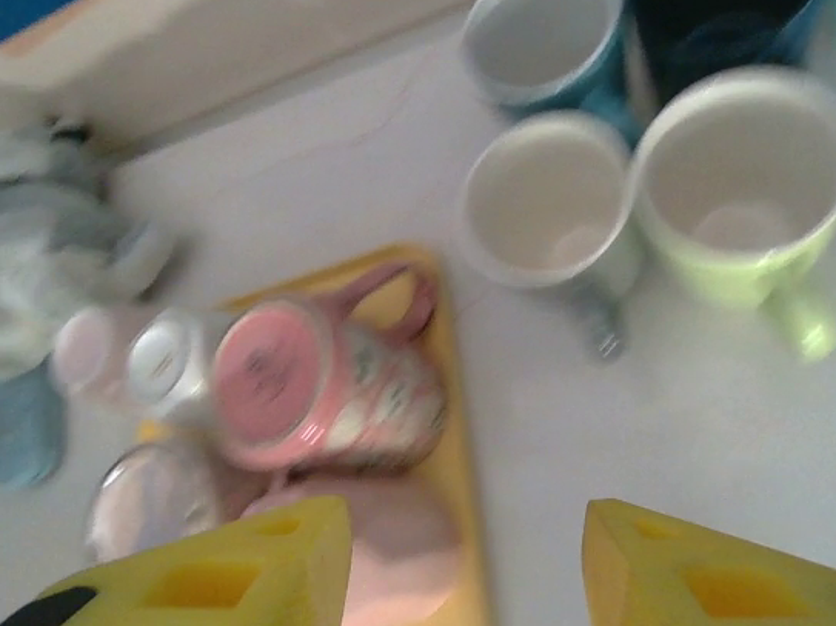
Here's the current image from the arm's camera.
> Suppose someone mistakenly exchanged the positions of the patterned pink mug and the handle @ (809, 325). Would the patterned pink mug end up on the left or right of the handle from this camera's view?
right
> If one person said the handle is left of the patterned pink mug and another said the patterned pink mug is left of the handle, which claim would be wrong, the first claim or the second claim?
the first claim
